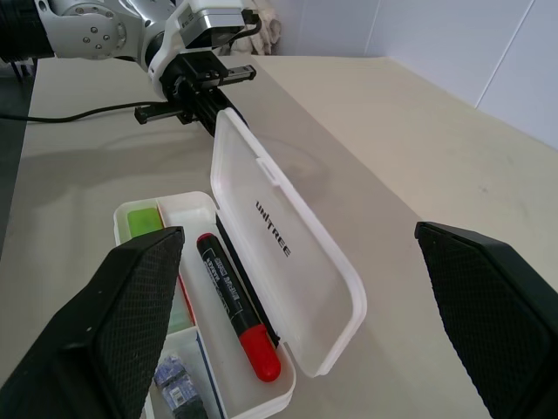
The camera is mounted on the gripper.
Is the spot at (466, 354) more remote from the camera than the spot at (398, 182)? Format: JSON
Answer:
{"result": false}
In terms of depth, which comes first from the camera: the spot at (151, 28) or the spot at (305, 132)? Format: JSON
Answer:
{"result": "spot at (151, 28)"}
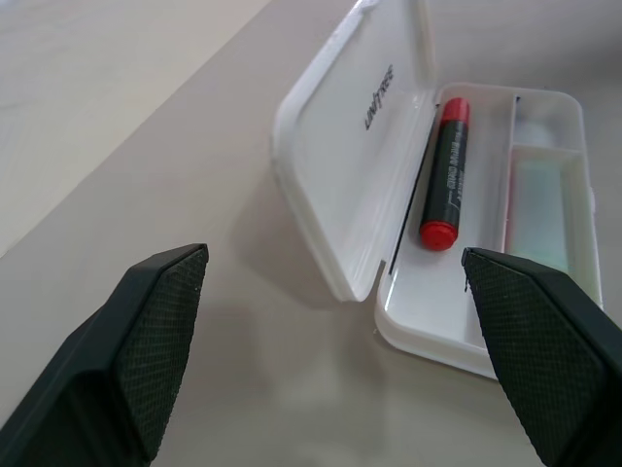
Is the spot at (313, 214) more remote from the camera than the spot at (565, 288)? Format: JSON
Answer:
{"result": true}
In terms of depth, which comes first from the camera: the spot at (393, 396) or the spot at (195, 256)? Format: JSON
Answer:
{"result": "spot at (195, 256)"}
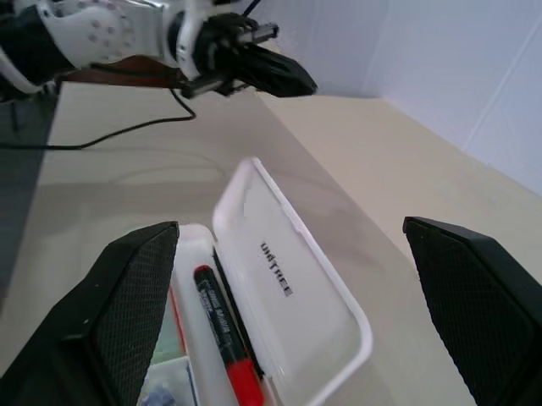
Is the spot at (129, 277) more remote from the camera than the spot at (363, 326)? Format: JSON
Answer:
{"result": false}
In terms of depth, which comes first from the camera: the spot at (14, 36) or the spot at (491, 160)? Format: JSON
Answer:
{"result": "spot at (14, 36)"}
